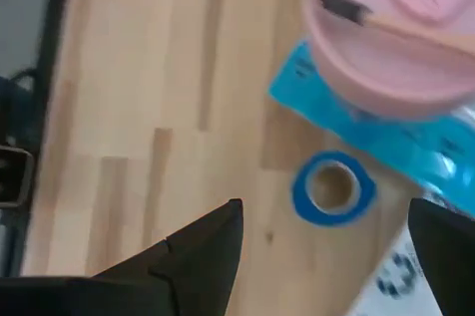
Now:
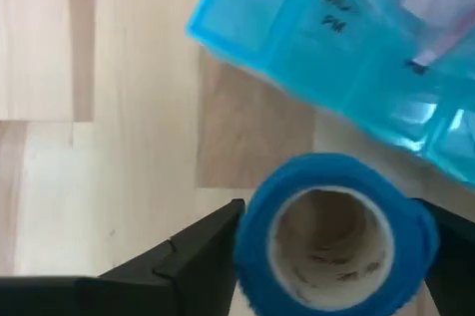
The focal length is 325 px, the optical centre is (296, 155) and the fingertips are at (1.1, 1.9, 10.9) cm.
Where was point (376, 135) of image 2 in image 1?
[352, 143]
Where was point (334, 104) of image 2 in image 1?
[333, 126]
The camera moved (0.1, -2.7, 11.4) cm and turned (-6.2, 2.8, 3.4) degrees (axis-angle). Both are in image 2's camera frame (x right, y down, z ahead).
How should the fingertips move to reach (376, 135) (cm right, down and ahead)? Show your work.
Same point in image 1: (352, 143)
Lens distortion: small
With the camera's turn undone = (352, 143) rotated by (6.2, -2.8, -3.4) degrees = (334, 105)
Shift in x = 334 - 376 = -42 px
Pixels from centre = 334 - 296 = 38 px
Depth = (focal length * move right - pixels from centre * move ahead) / shift = (325 * 0.1 - 38 * 11.4) / (-42) = (32.5 - 433.2) / (-42) = -400.7 / (-42) = 9.5 cm
Right of the camera = (x - centre x) * depth / focal length = (376 - 296) * 9.5 / 325 = 2.3 cm
Down from the camera = (y - centre y) * depth / focal length = (135 - 155) * 9.5 / 325 = -0.6 cm
Offset = (right, down, depth) - fingertips = (2.3, -0.6, 9.5) - (1.1, 1.9, 10.9) = (1.2, -2.5, -1.4) cm
If I closed now, would that point be between the fingertips? no
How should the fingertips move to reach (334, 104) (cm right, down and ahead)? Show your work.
Same point in image 1: (333, 126)
Lens distortion: small, but the parallax is too slight for a reliable depth
Depth ≈ 9.5 cm
Right of the camera = (x - centre x) * depth / focal length = (334 - 296) * 9.5 / 325 = 1.1 cm
Down from the camera = (y - centre y) * depth / focal length = (104 - 155) * 9.5 / 325 = -1.5 cm
Offset = (right, down, depth) - fingertips = (1.1, -1.5, 9.5) - (1.1, 1.9, 10.9) = (0.0, -3.4, -1.4) cm
If I closed now, would that point be between the fingertips? no
